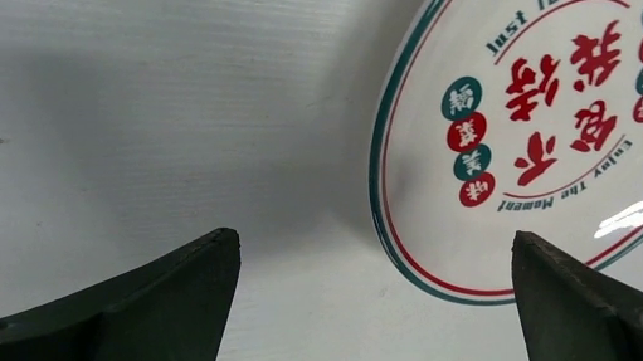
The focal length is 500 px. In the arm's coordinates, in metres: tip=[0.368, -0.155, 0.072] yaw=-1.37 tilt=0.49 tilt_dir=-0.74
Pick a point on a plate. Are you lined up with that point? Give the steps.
Plate: pixel (580, 71)
Going straight down, the gripper lands at: (319, 151)
Gap right in the image ≈ 0.106 m
Gap up in the image ≈ 0.023 m
Image right, in the arm's axes = (cos(yaw), sin(yaw)) = (cos(-1.37), sin(-1.37)) = (0.199, -0.980)
Image up, in the arm's axes = (-sin(yaw), cos(yaw)) = (0.980, 0.199)
Move = gap right × image right + gap up × image up = 0.106 × (0.199, -0.980) + 0.023 × (0.980, 0.199) = (0.044, -0.099) m
New position = tip + move = (0.368, -0.155) + (0.044, -0.099) = (0.412, -0.254) m
Length of the move = √(0.044² + (-0.099)²) = 0.108 m
Lined up (within 0.02 m)? 0.108 ≥ 0.02, so no
